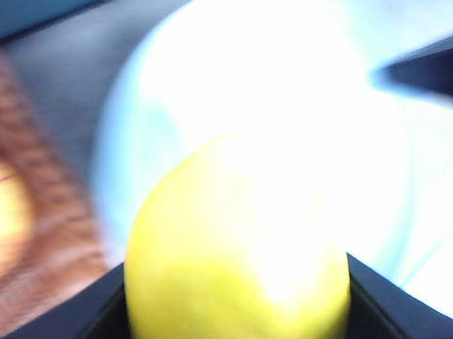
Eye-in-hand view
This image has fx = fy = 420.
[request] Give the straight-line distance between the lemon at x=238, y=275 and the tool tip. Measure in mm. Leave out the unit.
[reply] 53
